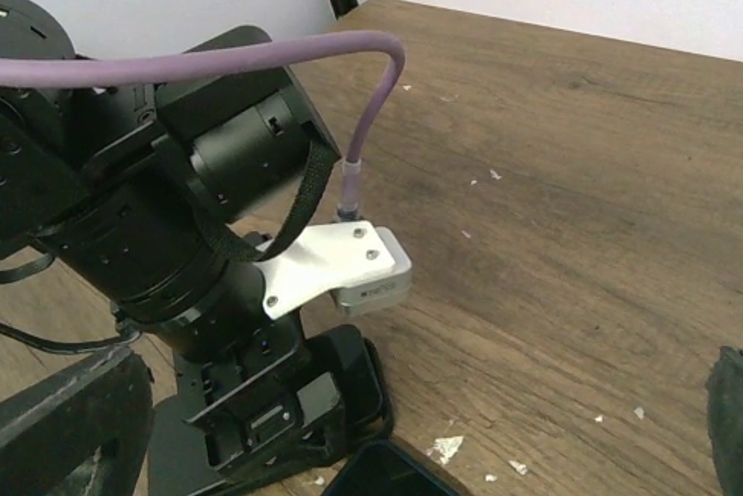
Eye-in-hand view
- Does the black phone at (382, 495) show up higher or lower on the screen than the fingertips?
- lower
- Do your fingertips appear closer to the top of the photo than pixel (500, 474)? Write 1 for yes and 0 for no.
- 1
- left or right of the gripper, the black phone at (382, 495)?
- left
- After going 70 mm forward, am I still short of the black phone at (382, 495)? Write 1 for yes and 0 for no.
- 1
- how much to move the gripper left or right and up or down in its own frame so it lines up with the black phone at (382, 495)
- 23 mm left / 229 mm down
